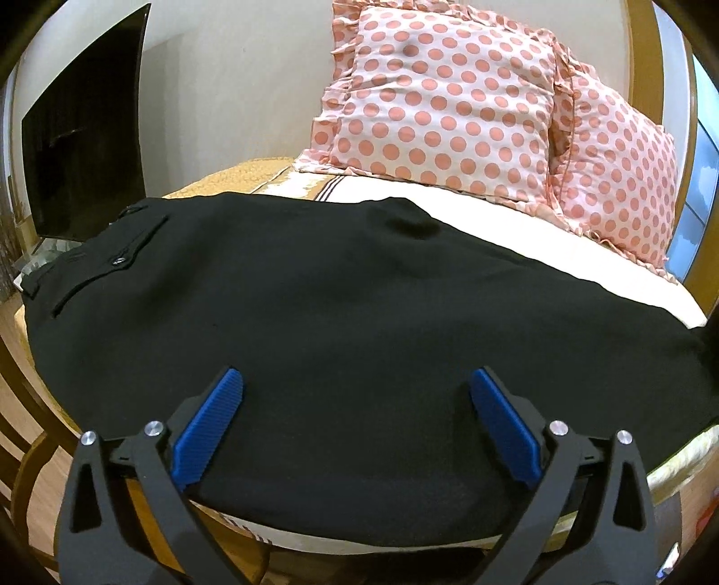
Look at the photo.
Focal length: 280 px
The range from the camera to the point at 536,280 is 17.2 cm.
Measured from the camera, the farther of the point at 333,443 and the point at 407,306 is the point at 407,306.
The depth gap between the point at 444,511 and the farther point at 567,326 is 6.5 cm.
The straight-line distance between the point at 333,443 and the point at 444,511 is 5.0 cm.
